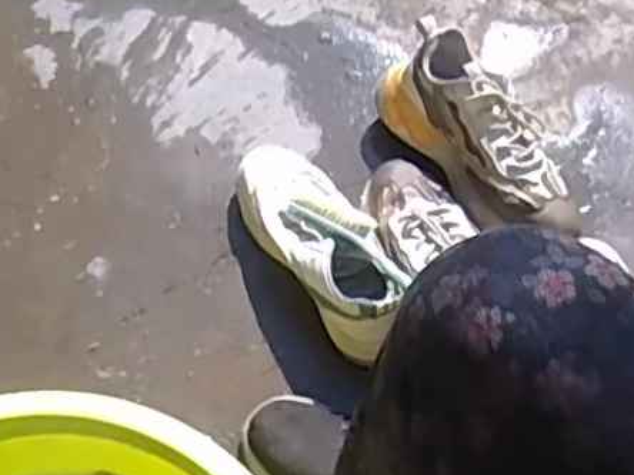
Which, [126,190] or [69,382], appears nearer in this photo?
[69,382]

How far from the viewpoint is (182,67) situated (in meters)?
1.03

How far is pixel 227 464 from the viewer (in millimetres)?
578

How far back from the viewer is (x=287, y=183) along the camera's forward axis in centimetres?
89.5

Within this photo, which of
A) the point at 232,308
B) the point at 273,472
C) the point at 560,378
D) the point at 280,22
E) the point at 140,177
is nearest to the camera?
the point at 560,378

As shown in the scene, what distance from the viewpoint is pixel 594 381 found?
0.35 m

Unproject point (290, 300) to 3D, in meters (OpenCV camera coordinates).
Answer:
(-0.027, 0.064, 0.856)

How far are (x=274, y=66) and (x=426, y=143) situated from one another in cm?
24.0

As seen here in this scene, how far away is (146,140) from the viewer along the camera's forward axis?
968mm

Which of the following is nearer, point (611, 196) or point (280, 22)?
point (611, 196)

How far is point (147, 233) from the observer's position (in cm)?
90.4

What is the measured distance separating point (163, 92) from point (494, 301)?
0.73 meters

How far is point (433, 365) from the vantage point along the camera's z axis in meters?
0.39

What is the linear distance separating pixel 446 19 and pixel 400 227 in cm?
38.3

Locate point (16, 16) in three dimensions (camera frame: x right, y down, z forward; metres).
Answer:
(-0.390, -0.287, 1.066)

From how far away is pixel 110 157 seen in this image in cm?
95.1

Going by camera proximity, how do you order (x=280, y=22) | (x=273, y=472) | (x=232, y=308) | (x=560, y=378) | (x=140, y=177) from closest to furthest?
(x=560, y=378) < (x=273, y=472) < (x=232, y=308) < (x=140, y=177) < (x=280, y=22)

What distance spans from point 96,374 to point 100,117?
0.34 m

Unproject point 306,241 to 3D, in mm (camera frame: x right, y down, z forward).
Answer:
(-11, 4, 817)

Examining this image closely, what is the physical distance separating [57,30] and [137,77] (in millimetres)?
134

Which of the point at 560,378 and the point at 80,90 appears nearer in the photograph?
the point at 560,378

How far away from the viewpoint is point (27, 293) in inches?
33.46

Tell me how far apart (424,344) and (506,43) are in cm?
76.2
